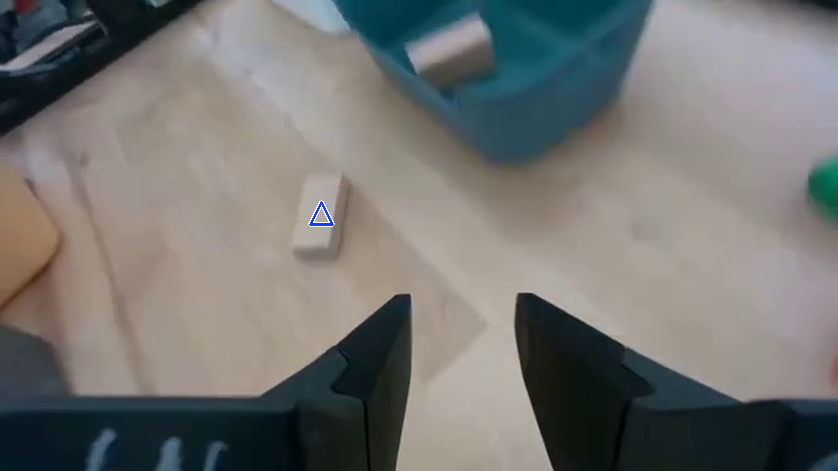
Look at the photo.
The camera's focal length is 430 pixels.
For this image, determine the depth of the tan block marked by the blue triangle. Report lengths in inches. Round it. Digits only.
11
